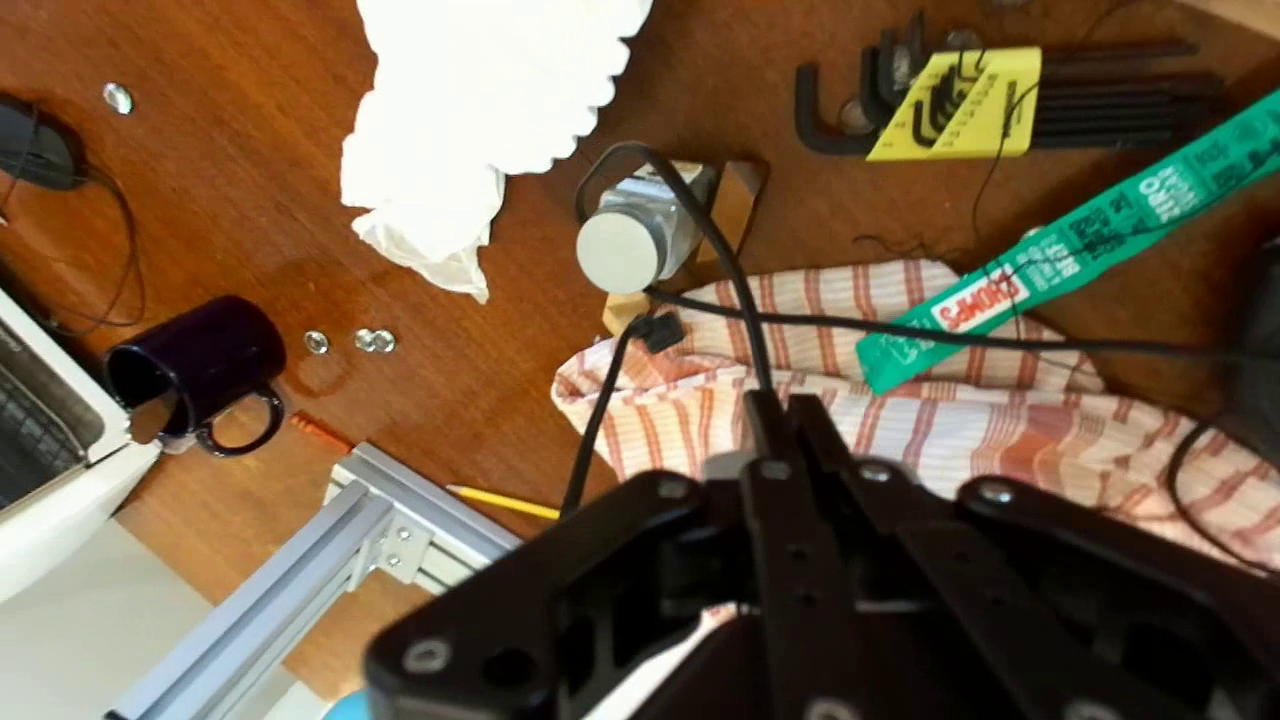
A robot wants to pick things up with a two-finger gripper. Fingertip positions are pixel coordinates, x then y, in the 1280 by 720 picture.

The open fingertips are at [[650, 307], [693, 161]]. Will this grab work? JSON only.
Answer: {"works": true}

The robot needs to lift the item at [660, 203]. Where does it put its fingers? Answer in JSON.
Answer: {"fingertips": [[647, 304], [689, 164]]}

